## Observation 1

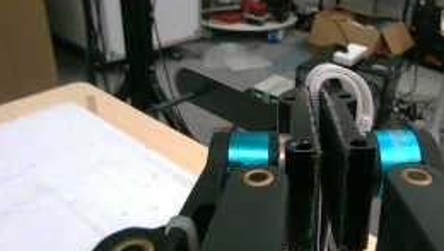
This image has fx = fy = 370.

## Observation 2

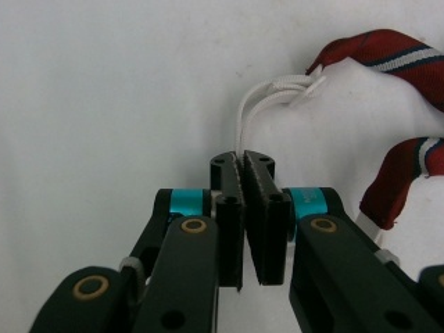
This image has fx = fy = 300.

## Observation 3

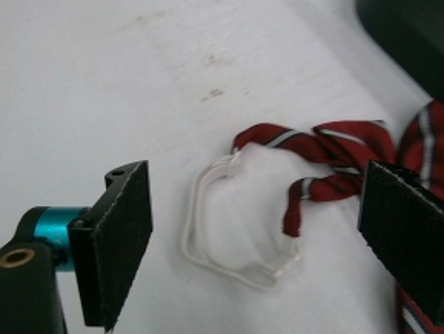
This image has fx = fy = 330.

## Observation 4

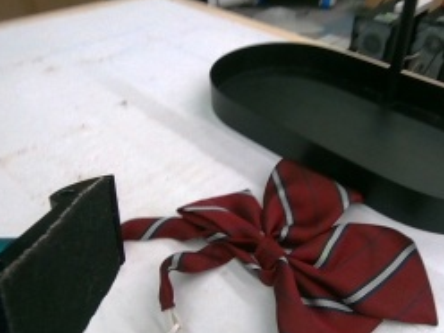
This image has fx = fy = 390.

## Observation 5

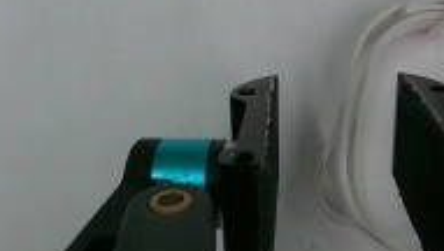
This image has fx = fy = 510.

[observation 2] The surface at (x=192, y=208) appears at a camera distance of 0.3 ft.
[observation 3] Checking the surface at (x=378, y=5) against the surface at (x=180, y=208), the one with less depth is the surface at (x=180, y=208).
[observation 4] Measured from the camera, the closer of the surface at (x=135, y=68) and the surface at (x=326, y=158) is the surface at (x=326, y=158).
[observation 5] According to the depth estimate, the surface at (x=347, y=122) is 0.4 ft from the camera.
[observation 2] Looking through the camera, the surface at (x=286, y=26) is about 0.4 ft away.
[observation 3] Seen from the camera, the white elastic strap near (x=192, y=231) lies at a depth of 0.6 ft.
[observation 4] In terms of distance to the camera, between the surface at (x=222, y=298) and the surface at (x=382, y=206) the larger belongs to the surface at (x=382, y=206).
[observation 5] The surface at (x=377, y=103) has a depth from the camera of 0.4 ft.
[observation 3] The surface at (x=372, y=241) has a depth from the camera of 0.3 ft.
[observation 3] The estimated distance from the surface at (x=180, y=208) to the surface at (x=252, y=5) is 0.6 ft.
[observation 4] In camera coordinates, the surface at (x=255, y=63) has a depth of 1.4 ft.
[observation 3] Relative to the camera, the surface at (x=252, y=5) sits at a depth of 0.9 ft.
